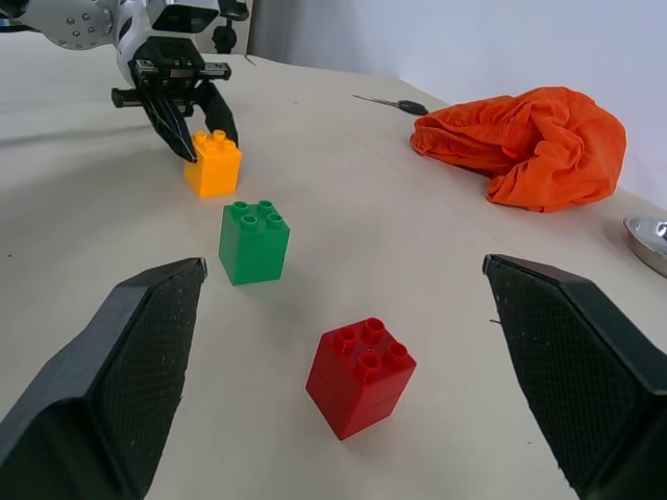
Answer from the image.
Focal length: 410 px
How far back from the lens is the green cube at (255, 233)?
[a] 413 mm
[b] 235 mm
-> b
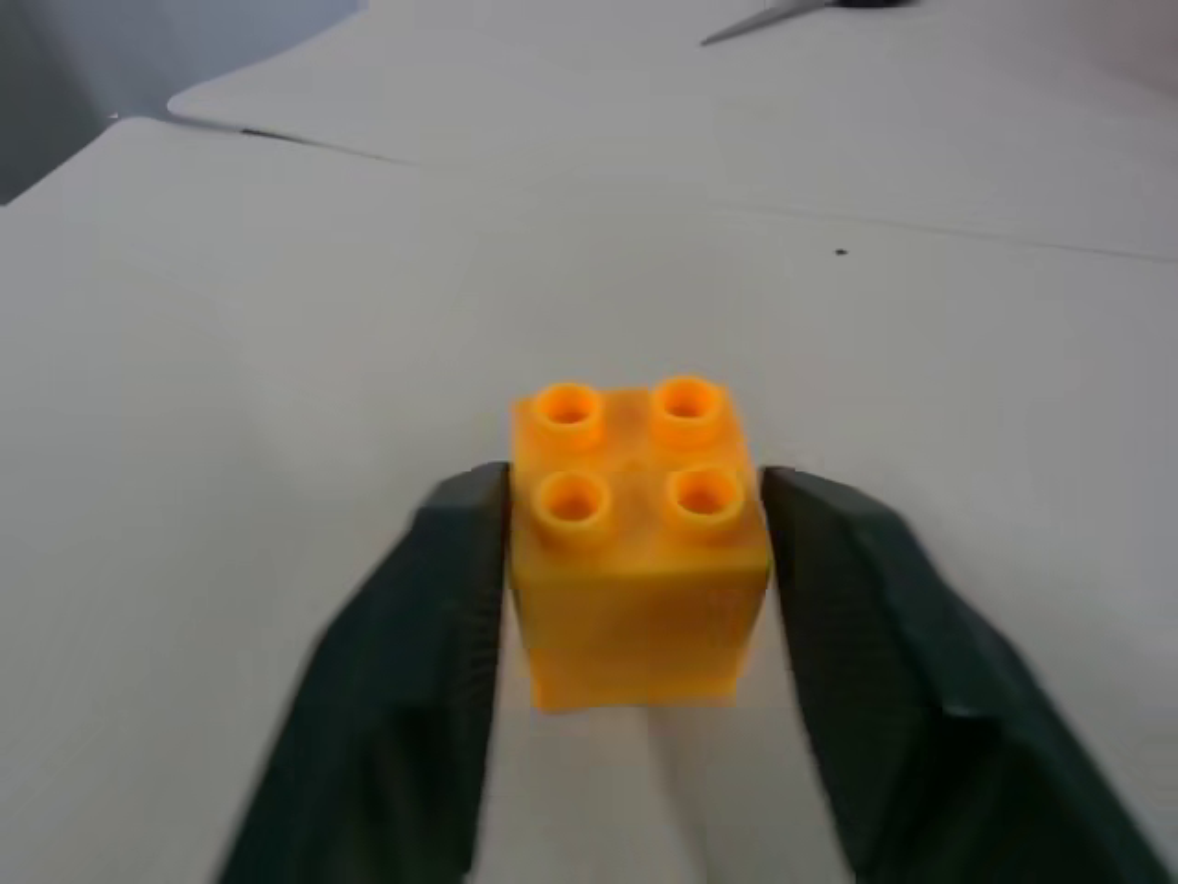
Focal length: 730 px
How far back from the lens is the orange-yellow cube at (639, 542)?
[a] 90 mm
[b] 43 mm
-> a
